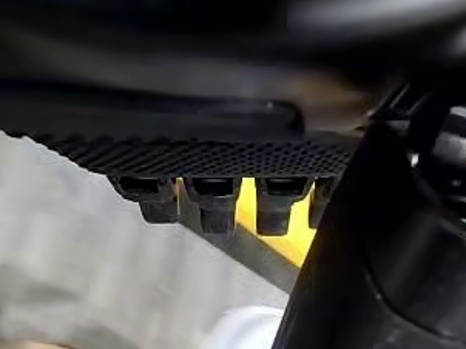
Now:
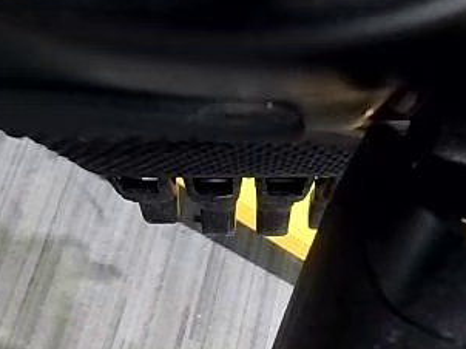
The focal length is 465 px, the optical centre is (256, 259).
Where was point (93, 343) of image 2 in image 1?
[61, 308]
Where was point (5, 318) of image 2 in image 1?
out of view
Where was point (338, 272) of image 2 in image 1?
on the gripper
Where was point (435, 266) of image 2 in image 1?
on the gripper
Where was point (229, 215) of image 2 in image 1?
on the gripper
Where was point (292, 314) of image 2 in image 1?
on the gripper
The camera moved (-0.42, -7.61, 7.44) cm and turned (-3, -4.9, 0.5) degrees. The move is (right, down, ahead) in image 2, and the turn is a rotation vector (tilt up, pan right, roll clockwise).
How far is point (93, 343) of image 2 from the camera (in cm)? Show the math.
In image 1: (61, 308)
Lens distortion: small
Without the rotation = (61, 308) rotated by (3, 4.9, -0.5) degrees = (107, 284)
Disparity in y = 284 − 343 = -59 px
Pixels from centre = 284 − 259 = 25 px
Depth = (focal length × move down − pixels from centre × move ahead) ÷ disparity = (465 × (-7.61) − 25 × 7.44) ÷ (-59) = (-3538.65 − 186) ÷ (-59) = -3724.65 ÷ (-59) = 63.1 cm
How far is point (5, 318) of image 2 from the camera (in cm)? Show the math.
In image 1: out of view, so can't triangulate
Depth by eye ≈ 56.5 cm
